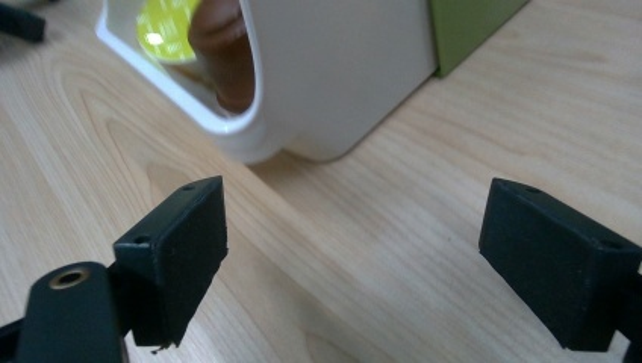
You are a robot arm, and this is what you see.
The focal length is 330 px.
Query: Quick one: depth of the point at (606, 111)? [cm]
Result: 16.7 cm
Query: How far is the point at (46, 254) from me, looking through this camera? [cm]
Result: 15.7 cm
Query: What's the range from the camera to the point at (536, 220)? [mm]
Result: 74 mm
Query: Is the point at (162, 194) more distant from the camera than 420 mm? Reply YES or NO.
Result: NO
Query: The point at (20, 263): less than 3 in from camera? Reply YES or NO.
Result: NO
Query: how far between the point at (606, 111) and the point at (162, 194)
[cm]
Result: 23.2 cm
